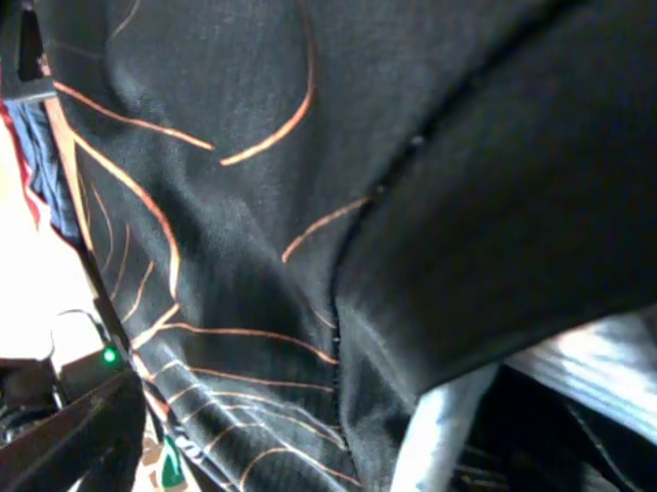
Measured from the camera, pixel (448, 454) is 68 mm away.
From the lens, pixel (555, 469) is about 68 mm away.
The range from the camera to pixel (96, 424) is 73 mm.
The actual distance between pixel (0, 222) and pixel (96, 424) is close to 977 mm.
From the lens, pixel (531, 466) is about 74 mm away.
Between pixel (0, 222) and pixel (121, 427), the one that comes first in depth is pixel (121, 427).
